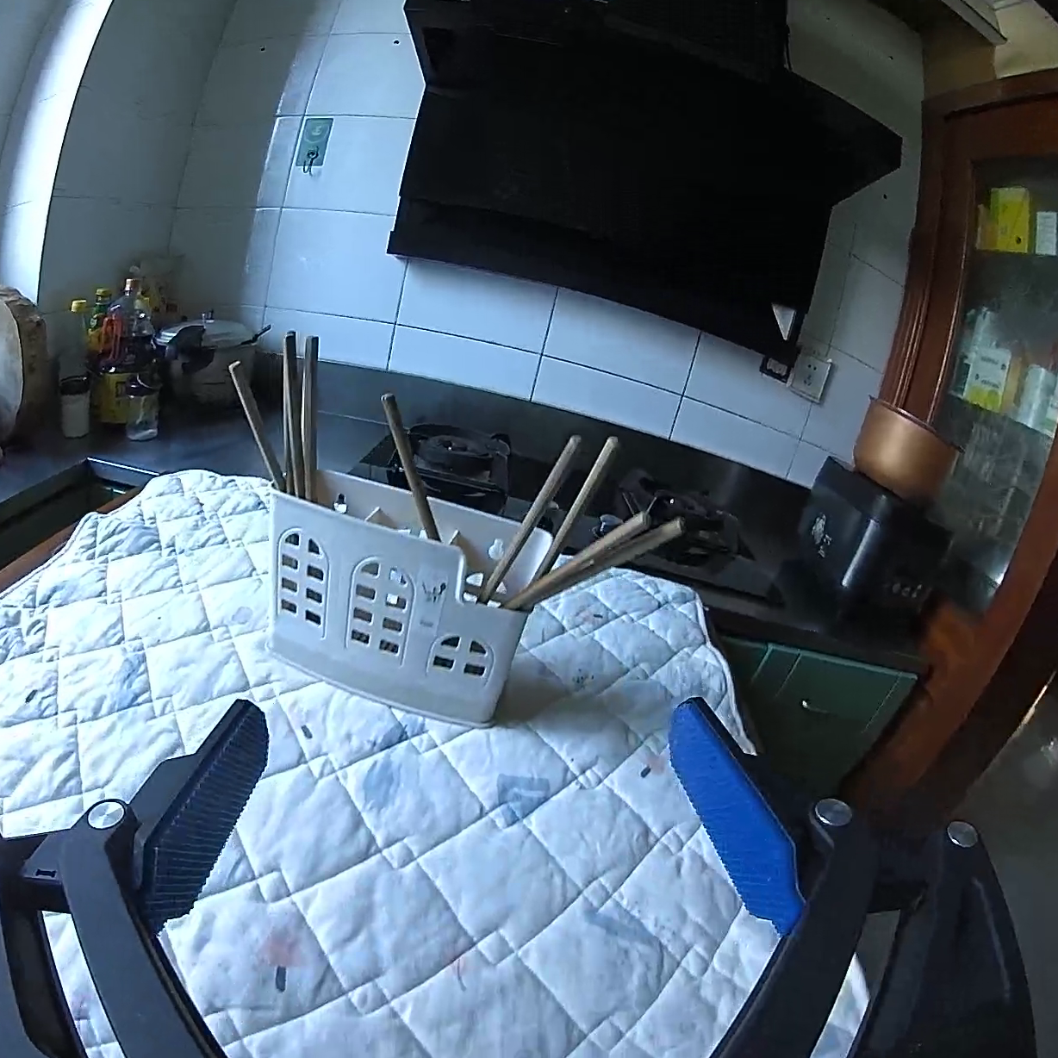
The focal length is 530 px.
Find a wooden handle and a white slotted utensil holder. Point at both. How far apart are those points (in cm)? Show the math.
Wooden handle: pixel (391, 407), depth: about 28.1 cm
White slotted utensil holder: pixel (372, 609), depth: about 35.3 cm
Gap in the image plane: about 11.9 cm
Depth gap = 35.3 - 28.1 = 7.2 cm
Distance = sqrt(gap in the image plane^2 + depth gap^2) = sqrt(11.9^2 + 7.2^2) = 13.9 cm
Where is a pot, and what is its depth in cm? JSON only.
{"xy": [899, 449], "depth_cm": 67.6}
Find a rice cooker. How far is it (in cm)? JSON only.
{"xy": [200, 348], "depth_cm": 89.0}
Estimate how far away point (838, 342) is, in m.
0.940
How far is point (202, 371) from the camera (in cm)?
93.1
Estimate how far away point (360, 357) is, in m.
1.121
